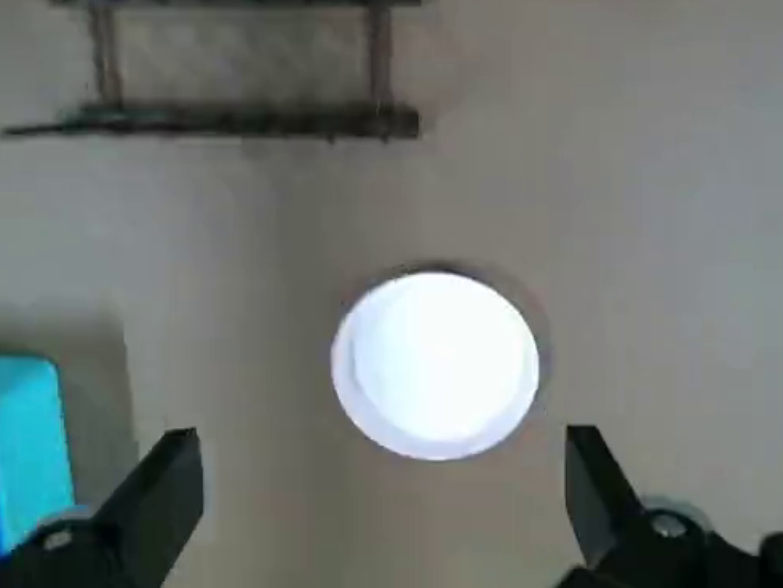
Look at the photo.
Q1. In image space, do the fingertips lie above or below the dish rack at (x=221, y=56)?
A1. Below

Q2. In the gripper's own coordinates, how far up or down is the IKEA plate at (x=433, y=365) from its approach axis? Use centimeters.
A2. Down by 13.5 centimetres

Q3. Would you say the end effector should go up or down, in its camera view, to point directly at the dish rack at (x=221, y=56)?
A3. Up

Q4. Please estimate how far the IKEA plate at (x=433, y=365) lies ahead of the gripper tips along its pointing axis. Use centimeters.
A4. 41.0 centimetres

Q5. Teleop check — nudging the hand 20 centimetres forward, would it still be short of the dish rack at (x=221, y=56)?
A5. Yes

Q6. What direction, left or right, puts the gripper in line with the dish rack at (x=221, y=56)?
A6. Left

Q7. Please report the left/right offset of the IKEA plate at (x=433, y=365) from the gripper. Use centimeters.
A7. Right by 1.8 centimetres

